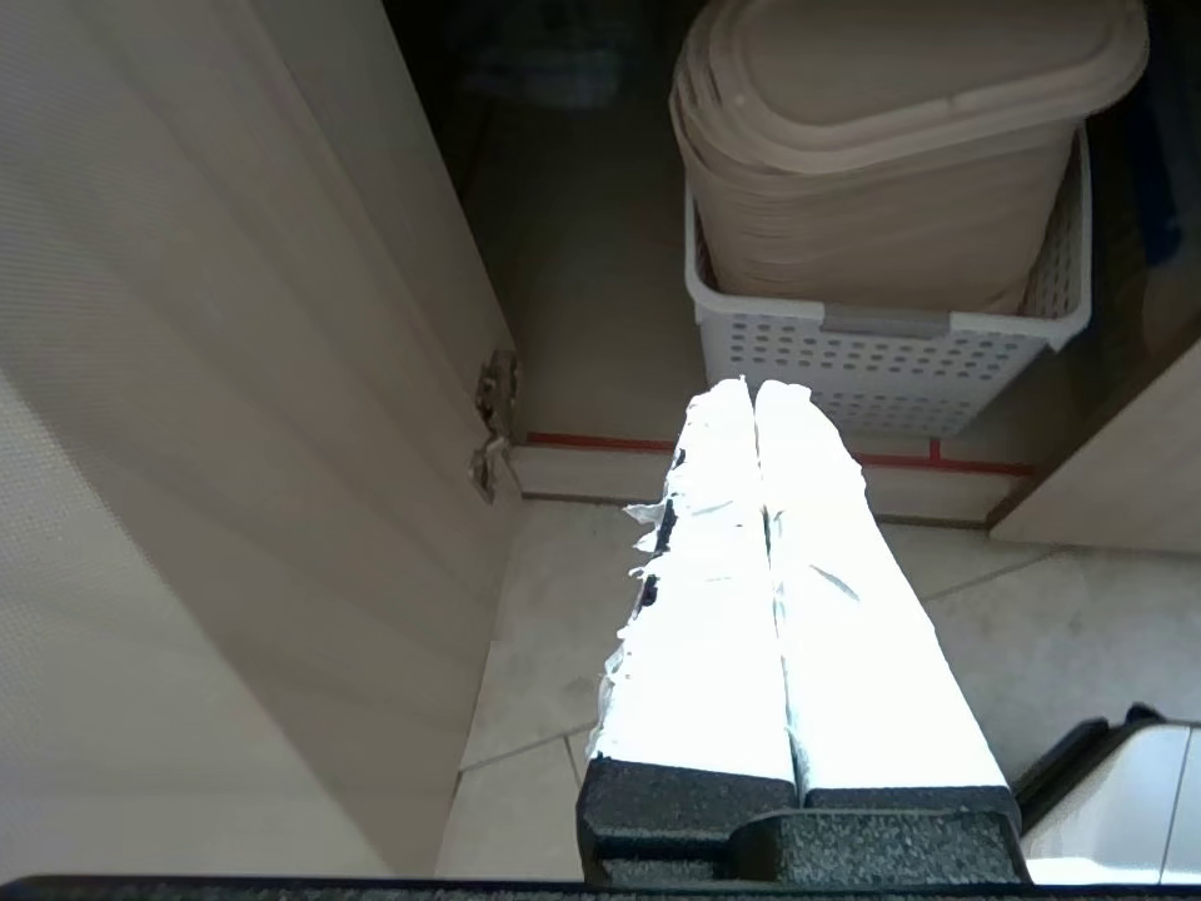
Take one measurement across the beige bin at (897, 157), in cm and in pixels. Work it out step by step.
True size ≈ 21.9 cm
Opposite edges: (683, 157), (1067, 157)
Size in pixels = 1067 − 683 = 384 px
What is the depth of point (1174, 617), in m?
0.715
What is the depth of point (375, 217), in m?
0.394
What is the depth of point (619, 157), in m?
0.828
